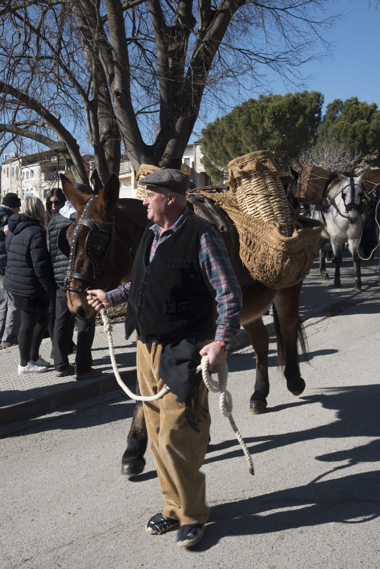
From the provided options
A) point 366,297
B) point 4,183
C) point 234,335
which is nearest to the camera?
point 234,335

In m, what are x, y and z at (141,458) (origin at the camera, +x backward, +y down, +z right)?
(-3.62, 1.22, -0.34)

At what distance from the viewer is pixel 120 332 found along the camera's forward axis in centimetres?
843

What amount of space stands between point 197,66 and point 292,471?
7304 millimetres

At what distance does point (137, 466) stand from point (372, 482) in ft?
5.16

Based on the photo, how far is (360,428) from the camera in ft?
14.0

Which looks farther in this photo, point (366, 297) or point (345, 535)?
point (366, 297)

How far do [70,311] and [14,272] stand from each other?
2982 mm

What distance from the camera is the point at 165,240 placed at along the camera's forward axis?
2742mm

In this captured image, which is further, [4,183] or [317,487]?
[4,183]

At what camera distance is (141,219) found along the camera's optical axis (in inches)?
145

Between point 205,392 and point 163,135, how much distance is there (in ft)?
22.9

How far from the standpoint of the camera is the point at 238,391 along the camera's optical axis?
18.1ft

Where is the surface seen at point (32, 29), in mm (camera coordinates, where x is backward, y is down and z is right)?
(-8641, -4277, -2636)

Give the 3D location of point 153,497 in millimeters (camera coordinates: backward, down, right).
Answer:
(-3377, 1397, -243)

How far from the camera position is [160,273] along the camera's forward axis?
2680 mm

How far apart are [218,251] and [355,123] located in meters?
35.1

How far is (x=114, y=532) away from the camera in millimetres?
2975

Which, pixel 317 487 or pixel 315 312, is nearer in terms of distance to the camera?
pixel 317 487

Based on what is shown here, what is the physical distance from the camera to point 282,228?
4016 millimetres

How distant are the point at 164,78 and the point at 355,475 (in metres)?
7.40

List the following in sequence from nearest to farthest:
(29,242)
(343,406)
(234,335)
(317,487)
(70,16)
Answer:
(234,335), (317,487), (343,406), (29,242), (70,16)

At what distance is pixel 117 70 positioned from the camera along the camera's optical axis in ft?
26.9
